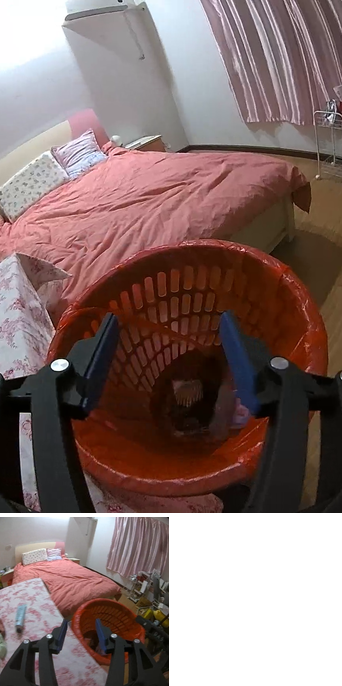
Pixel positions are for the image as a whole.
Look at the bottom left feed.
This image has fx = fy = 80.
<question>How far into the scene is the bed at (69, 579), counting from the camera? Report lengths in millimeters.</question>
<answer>Around 1027 mm.</answer>
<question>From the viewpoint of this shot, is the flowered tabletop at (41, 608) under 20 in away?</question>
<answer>Yes.</answer>
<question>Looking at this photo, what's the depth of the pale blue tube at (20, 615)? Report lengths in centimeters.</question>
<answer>18.0 cm or so.</answer>
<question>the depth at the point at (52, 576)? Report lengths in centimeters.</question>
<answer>Somewhere near 105.2 cm.</answer>
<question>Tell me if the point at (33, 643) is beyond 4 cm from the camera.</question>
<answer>Yes.</answer>
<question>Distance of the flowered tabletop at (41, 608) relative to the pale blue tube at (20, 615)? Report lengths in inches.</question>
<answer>Somewhere around 3.0 in.</answer>
